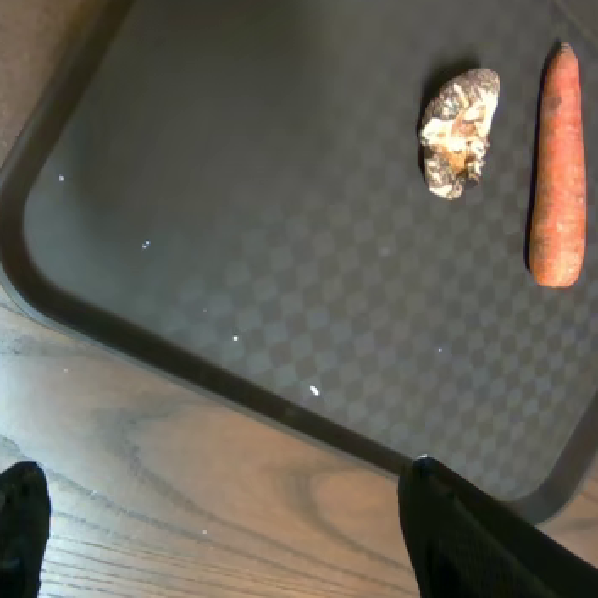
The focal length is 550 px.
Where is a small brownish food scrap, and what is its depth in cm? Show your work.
Pixel: (456, 121)
Opposite edges: (442, 197), (468, 71)
Apparent size = √((468 - 442)² + (197 - 71)²) = 129 px
True size ≈ 6.3 cm
Distance from the camera = focal length × true size / apparent size = 550 × 6.3 / 129 = 26.9 cm
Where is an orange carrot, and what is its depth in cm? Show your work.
Pixel: (558, 219)
Opposite edges: (557, 51), (557, 287)
Apparent size = 287 - 51 = 236 px
True size ≈ 13.4 cm
Distance from the camera = focal length × true size / apparent size = 550 × 13.4 / 236 = 31.2 cm
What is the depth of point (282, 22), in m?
0.26
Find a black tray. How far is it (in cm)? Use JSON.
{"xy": [224, 232], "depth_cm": 27.1}
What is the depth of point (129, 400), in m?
0.27
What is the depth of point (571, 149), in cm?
30.7
